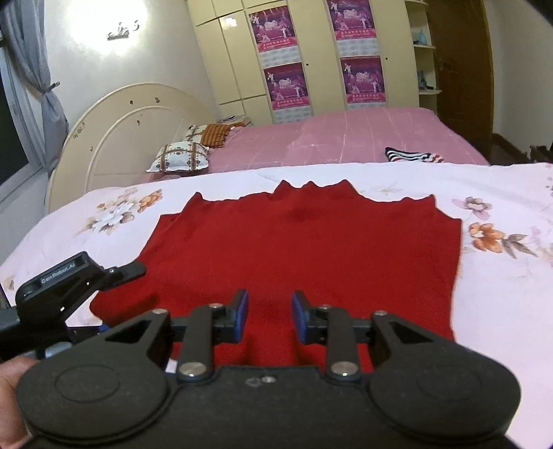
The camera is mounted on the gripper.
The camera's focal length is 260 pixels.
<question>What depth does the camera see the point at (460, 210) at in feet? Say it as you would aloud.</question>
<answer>One foot.</answer>
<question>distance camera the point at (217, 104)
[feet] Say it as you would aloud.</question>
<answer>Eight feet.</answer>
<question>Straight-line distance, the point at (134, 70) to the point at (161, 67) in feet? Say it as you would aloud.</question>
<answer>One foot.</answer>
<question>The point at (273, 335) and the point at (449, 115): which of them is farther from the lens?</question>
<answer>The point at (449, 115).</answer>
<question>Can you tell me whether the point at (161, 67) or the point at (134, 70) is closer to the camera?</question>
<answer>The point at (134, 70).</answer>
